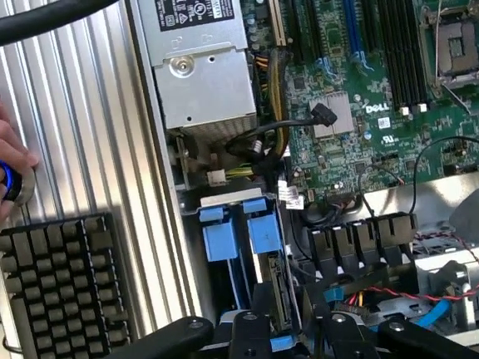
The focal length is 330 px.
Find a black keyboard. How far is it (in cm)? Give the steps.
Position in the image: (61, 269)
Edges: (12, 312), (121, 286)
Apparent span = √((121 − 12)² + (312 − 286)²) = 112 px
Actual span ≈ 12.2 cm
Depth = focal length × actual span ÷ apparent span = 330 × 12.2 ÷ 112 = 35.9 cm
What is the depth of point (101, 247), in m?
0.37
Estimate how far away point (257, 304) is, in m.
0.12
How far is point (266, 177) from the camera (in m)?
0.34
